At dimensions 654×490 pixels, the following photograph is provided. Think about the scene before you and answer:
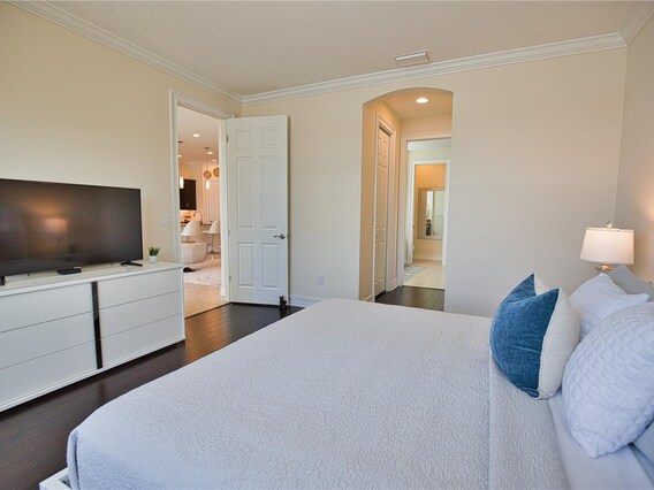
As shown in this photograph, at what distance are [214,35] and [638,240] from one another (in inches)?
145

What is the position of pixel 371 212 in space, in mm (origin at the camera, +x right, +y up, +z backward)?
(581, 434, -4528)

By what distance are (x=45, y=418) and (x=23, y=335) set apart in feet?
1.68

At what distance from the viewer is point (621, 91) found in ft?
9.67

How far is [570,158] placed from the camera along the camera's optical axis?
10.3 ft

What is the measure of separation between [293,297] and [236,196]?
1506 mm

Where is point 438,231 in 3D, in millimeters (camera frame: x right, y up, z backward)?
(2845, 341, -8831)

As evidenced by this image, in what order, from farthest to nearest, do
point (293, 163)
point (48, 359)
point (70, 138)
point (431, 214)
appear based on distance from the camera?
1. point (431, 214)
2. point (293, 163)
3. point (70, 138)
4. point (48, 359)

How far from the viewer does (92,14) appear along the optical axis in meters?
2.56

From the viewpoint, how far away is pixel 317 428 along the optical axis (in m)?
0.98

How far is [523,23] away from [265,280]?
11.9ft

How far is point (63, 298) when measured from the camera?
88.6 inches

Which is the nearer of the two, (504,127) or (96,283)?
(96,283)

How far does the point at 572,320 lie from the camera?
115 cm

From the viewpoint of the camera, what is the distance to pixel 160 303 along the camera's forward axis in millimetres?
2921

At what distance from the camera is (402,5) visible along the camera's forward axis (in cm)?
249

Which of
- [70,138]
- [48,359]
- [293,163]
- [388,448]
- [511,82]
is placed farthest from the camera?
[293,163]

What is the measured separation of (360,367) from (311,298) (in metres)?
3.06

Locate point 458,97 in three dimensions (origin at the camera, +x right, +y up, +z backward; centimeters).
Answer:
(133, 150, -349)

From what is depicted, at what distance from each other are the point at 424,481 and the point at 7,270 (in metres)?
2.71

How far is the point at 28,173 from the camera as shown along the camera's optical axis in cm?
240

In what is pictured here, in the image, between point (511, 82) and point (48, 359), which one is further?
point (511, 82)

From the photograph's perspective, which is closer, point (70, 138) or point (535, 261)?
point (70, 138)
